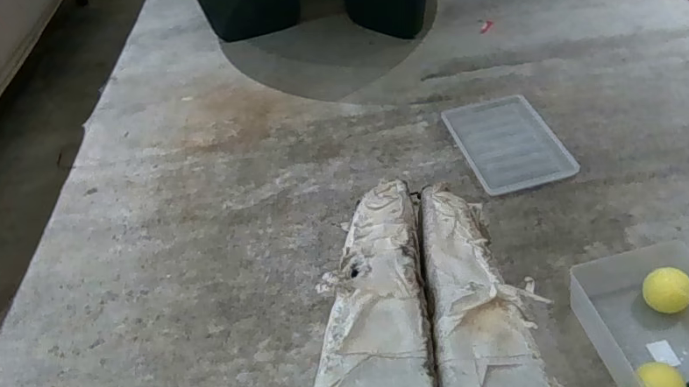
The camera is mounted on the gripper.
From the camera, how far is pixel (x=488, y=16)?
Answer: Approximately 1518 mm
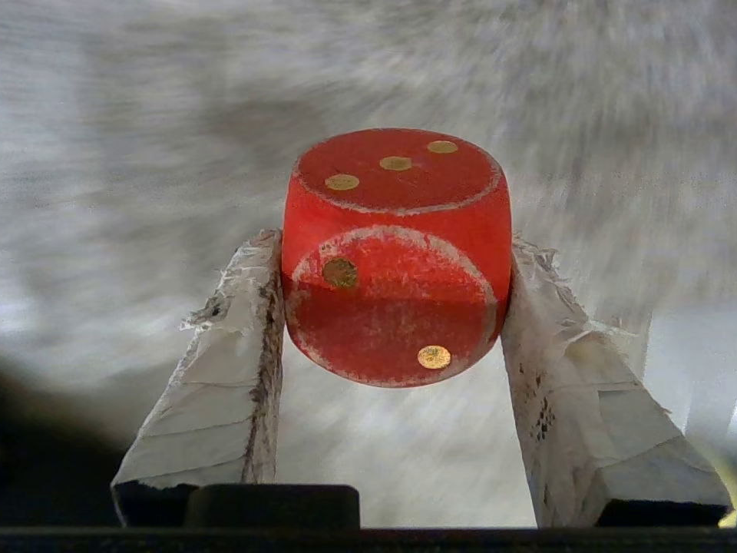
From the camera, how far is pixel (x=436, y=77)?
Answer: Approximately 257 mm
